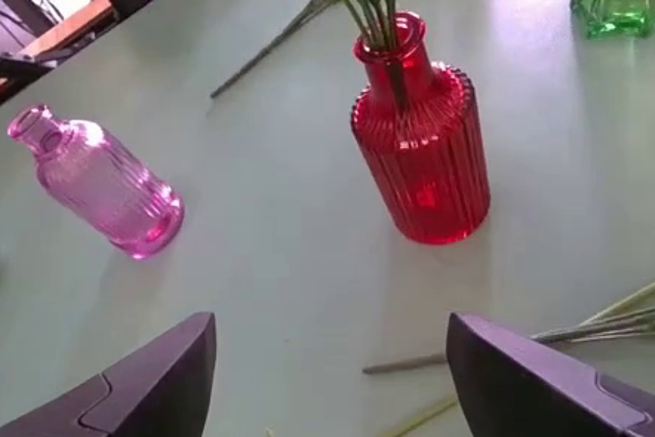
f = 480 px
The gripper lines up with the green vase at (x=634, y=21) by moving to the right.
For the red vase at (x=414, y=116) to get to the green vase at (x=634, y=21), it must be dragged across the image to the right.
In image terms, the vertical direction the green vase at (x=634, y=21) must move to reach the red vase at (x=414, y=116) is down.
